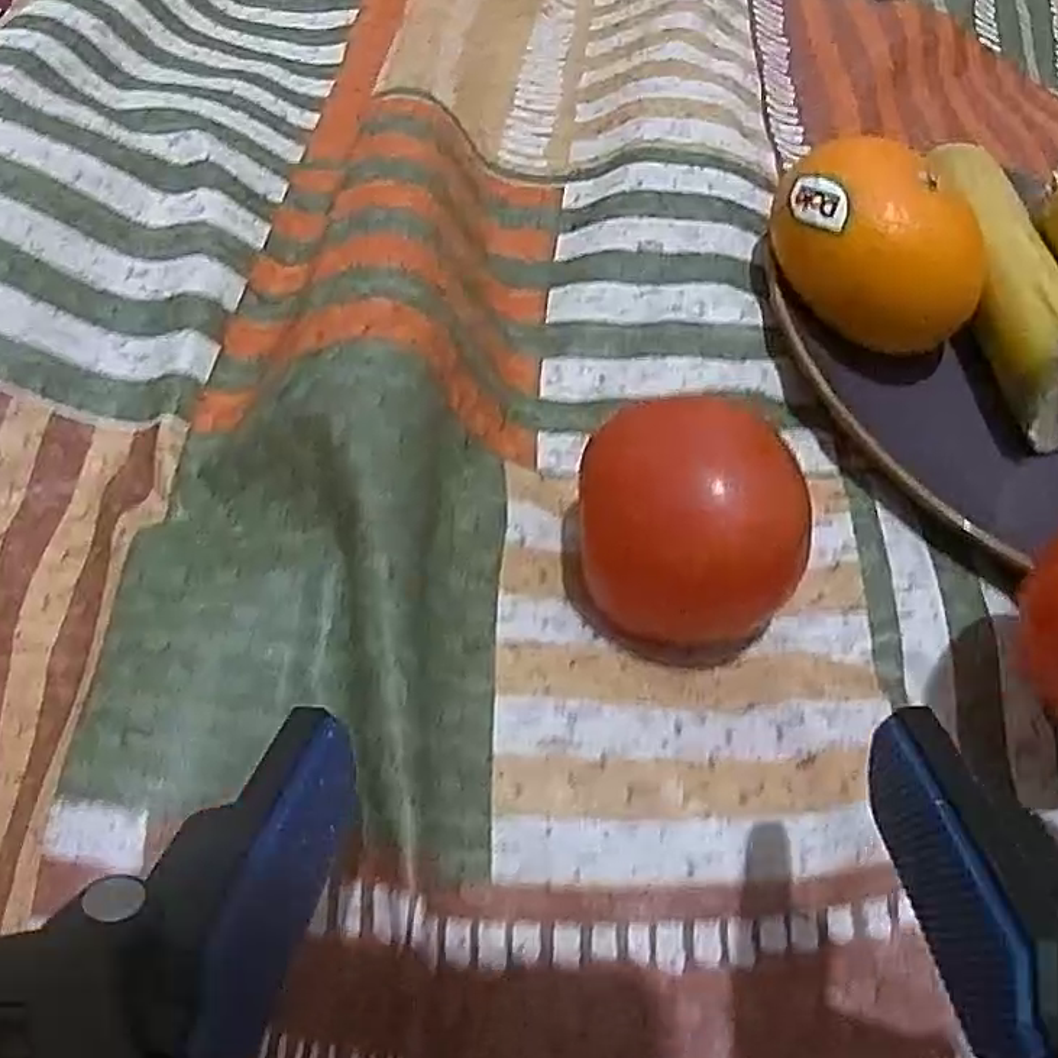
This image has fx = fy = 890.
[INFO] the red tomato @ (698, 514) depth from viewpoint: 16.3 centimeters
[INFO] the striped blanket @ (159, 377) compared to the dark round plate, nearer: the striped blanket
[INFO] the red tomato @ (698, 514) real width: 4.5 centimeters
